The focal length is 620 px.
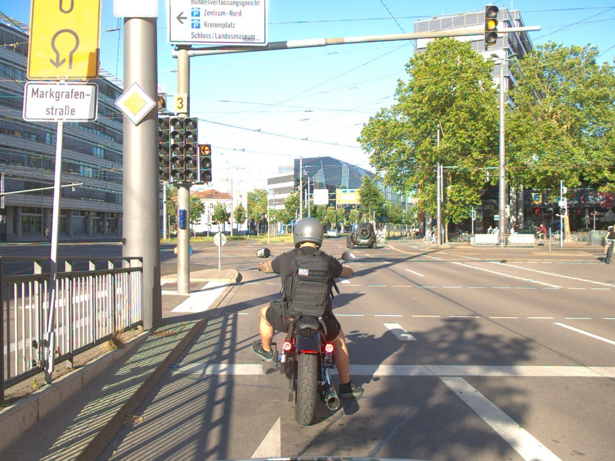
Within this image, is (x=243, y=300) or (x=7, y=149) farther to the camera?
(x=7, y=149)

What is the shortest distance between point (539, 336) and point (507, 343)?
0.95 meters

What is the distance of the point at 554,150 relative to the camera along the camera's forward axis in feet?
197

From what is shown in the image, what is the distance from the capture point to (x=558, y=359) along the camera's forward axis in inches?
297

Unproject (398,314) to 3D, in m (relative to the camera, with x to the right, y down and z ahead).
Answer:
(1.62, 1.44, 11.14)

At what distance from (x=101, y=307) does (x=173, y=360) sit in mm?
1100

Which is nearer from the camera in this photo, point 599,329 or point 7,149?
point 599,329

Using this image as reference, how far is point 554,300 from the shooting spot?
13.8 metres

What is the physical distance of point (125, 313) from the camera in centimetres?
736

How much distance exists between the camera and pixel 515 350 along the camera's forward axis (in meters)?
8.04

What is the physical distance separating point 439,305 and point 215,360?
21.4 ft

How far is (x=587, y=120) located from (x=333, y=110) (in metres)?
43.3

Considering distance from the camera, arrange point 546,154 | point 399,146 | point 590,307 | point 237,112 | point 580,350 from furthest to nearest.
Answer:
point 399,146, point 546,154, point 237,112, point 590,307, point 580,350

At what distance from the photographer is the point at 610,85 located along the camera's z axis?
63.7 m

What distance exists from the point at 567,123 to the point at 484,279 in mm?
48351

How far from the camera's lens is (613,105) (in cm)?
7128

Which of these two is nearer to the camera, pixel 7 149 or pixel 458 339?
pixel 458 339

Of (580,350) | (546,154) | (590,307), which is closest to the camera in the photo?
(580,350)

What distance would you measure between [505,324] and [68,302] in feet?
26.0

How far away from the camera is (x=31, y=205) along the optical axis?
77.4 m

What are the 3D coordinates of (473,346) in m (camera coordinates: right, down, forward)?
(2.21, 1.47, 8.29)

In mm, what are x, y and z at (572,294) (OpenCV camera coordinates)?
(6584, 1505, 15566)

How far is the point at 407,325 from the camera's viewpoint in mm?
9992
